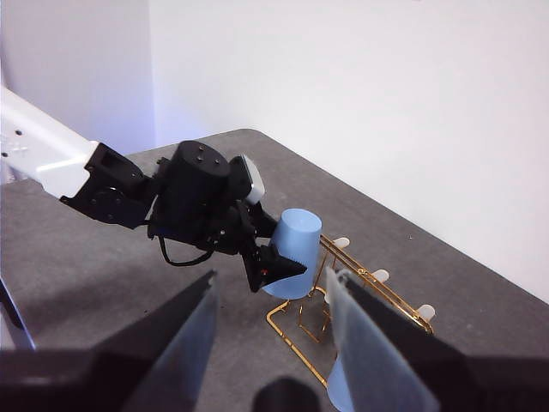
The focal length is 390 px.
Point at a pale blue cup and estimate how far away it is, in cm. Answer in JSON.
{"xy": [296, 236], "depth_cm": 42.9}
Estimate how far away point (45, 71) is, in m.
1.154
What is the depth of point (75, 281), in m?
0.651
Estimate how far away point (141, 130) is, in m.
1.493
